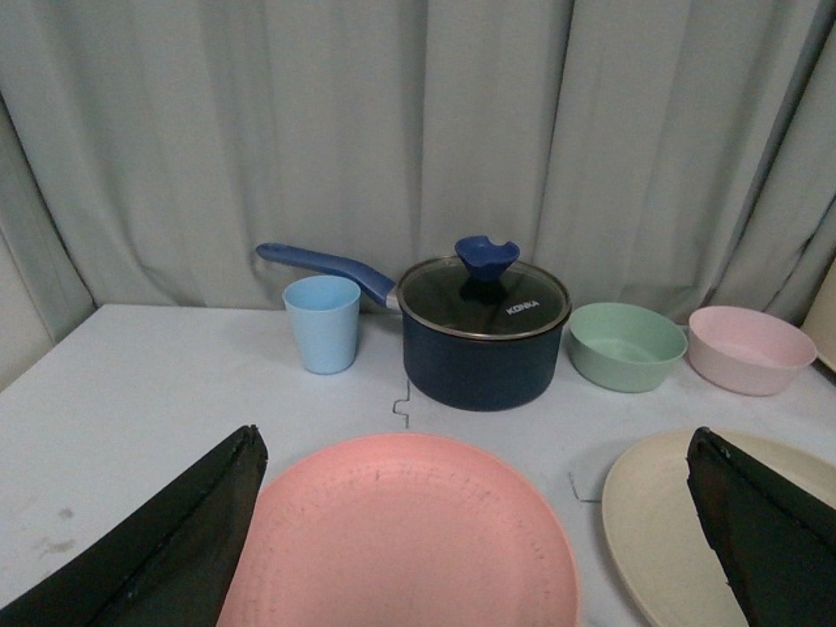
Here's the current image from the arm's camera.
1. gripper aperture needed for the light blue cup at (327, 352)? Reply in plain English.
Side to side, the width of the light blue cup at (327, 352) is about 2.5 in.
